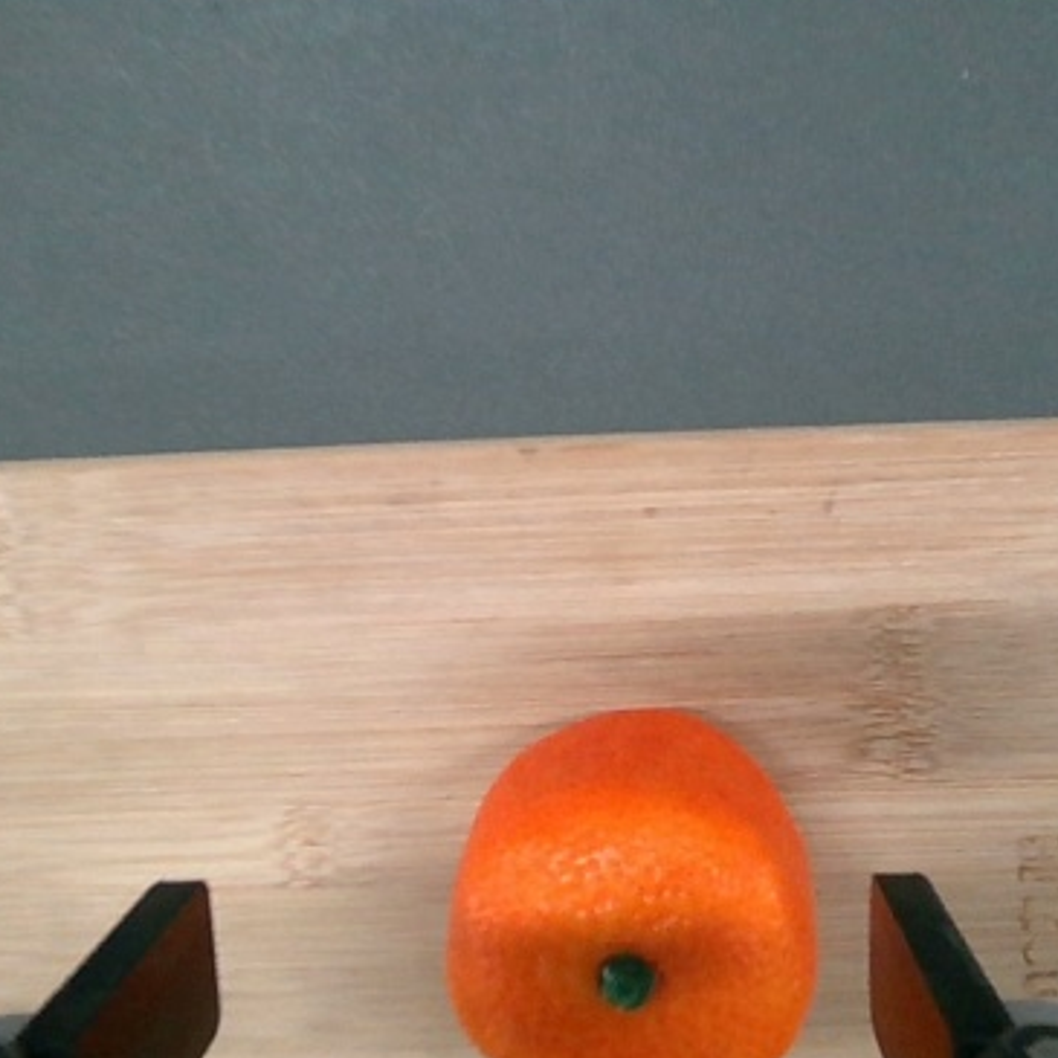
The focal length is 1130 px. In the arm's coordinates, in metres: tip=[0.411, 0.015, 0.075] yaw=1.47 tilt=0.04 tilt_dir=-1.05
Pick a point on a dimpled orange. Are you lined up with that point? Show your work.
Dimpled orange: pixel (633, 920)
Going straight down, the gripper lands at: (557, 900)
Error right in the picture ≈ 0.012 m
Error up in the picture ≈ -0.003 m
Picture right, in the arm's axes = (cos(yaw), sin(yaw)) = (cos(1.47), sin(1.47)) = (0.101, 0.995)
Picture up, in the arm's axes = (-sin(yaw), cos(yaw)) = (-0.995, 0.101)
Move = error right · picture right + error up · picture up = 0.012 · (0.101, 0.995) + (-0.003) · (-0.995, 0.101) = (0.004, 0.012) m
New position = tip + move = (0.411, 0.015) + (0.004, 0.012) = (0.415, 0.027) m
Length of the move = √(0.004² + 0.012²) = 0.013 m
Lined up (within 0.02 m)? 0.013 < 0.02, so yes
